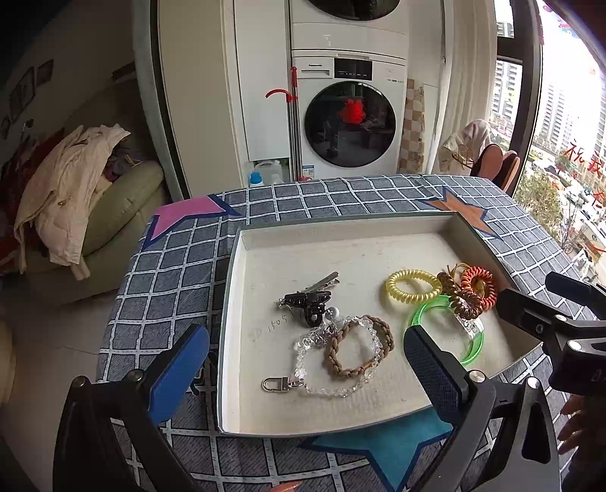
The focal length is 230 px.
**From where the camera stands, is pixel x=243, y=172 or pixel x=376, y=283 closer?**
pixel x=376, y=283

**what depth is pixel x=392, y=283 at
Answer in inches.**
8.6 inches

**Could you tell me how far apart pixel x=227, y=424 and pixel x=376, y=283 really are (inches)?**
7.4 inches

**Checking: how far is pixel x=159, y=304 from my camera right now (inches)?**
8.9 inches

